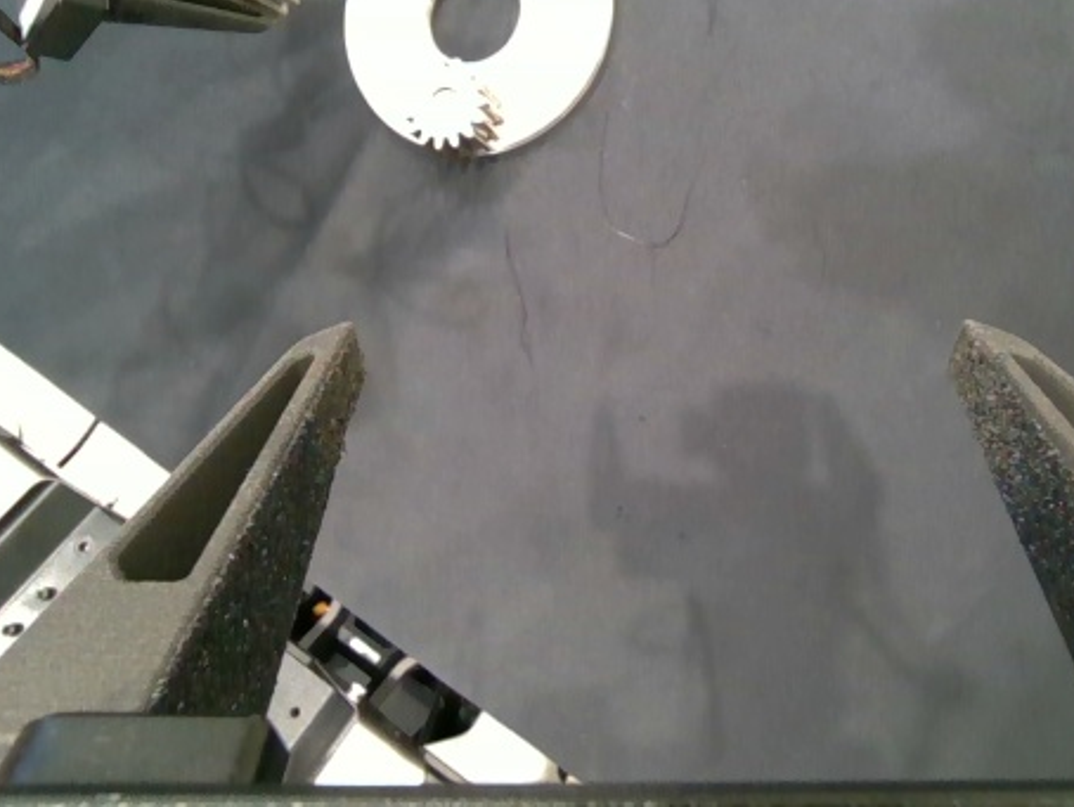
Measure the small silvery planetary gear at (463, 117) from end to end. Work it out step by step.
Actual size ≈ 3.6 cm
Edge pixels: (429, 95), (494, 138)
Size in the image = √((494 - 429)² + (138 - 95)²) = 78 px
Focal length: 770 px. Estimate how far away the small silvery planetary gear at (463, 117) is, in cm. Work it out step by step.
Distance from the camera = focal length · actual size / size in the image = 770 · 3.6 / 78 = 35.5 cm
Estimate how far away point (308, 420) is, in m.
0.10
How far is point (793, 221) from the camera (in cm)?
34.9
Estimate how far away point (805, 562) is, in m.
0.35
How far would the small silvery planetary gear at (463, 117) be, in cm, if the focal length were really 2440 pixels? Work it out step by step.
Distance from the camera = focal length · actual size / size in the image = 2440 · 3.6 / 78 = 112.6 cm
